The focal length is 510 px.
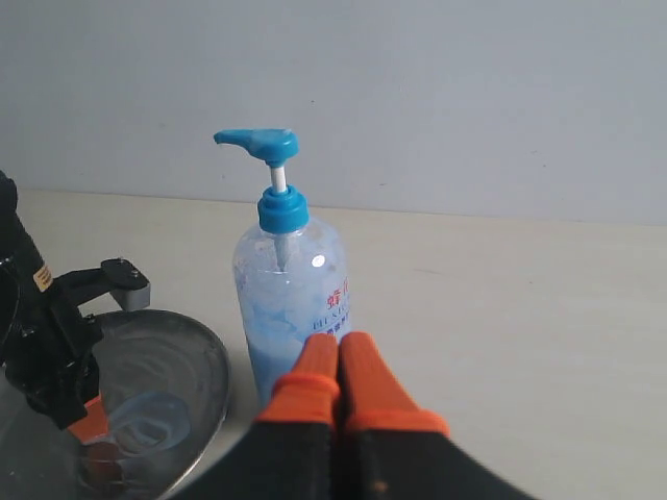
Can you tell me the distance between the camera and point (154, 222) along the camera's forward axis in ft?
2.570

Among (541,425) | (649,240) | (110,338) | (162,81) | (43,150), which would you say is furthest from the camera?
(43,150)

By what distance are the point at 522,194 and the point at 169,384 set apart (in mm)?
496

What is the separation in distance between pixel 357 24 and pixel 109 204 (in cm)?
49.6

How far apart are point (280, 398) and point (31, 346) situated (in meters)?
0.322

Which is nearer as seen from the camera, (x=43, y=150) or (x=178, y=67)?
(x=178, y=67)

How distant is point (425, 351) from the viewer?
521 mm

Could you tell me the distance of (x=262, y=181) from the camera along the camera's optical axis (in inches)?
30.90

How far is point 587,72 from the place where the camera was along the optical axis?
58.4 centimetres

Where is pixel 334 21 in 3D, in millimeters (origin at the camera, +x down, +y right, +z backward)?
(-252, 3, -620)

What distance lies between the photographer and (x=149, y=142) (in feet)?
2.604

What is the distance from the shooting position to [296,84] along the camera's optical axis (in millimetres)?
679

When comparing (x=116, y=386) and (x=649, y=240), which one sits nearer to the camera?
(x=116, y=386)

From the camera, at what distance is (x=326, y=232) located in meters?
0.382

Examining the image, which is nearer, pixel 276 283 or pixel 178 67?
pixel 276 283

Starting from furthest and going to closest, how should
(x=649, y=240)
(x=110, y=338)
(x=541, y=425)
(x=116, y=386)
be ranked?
(x=649, y=240), (x=110, y=338), (x=116, y=386), (x=541, y=425)

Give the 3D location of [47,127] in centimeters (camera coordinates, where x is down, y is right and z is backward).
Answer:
(-16.5, -45.3, -82.6)

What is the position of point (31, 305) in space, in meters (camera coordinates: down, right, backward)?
(0.049, -0.195, -0.338)

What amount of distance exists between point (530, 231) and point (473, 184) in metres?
0.097

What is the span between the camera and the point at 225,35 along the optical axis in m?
0.664

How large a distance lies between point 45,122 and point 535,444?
812 millimetres

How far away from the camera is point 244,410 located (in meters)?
0.476

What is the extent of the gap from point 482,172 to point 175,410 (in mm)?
472
